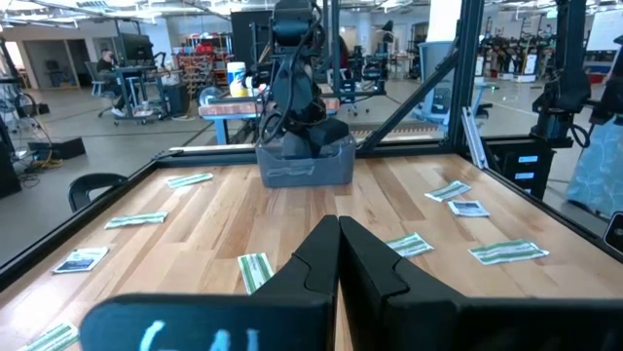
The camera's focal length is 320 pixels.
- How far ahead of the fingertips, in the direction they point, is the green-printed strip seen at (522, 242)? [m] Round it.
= 0.27
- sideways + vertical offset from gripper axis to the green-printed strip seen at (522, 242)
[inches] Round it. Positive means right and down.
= (+11, +7)
